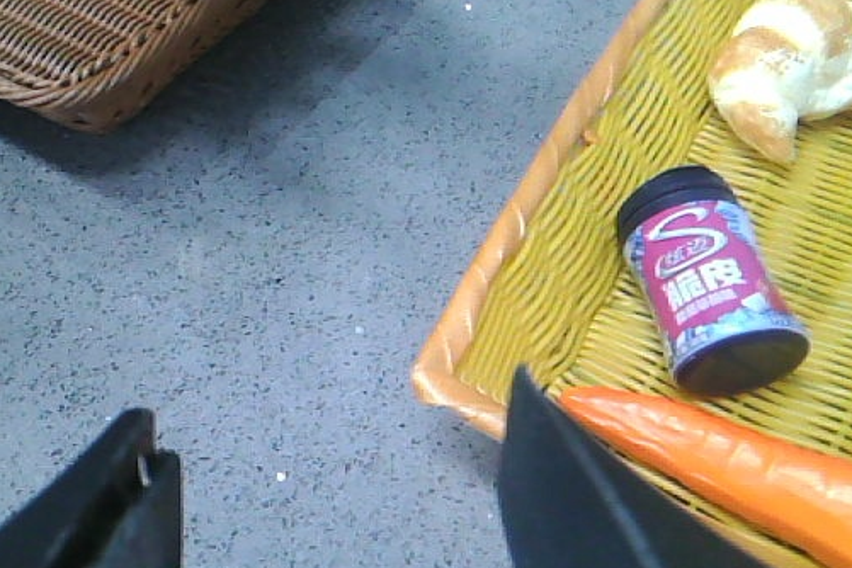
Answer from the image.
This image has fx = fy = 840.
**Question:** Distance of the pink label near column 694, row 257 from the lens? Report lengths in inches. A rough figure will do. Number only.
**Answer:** 12

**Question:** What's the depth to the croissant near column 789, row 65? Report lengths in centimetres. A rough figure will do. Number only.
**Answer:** 38

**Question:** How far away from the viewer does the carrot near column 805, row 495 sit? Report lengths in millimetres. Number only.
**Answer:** 271

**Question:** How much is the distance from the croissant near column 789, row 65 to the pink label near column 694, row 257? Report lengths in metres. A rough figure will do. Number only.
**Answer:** 0.13

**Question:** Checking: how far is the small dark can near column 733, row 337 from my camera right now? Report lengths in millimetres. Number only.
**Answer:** 290

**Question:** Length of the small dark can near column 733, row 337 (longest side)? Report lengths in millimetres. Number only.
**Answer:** 87

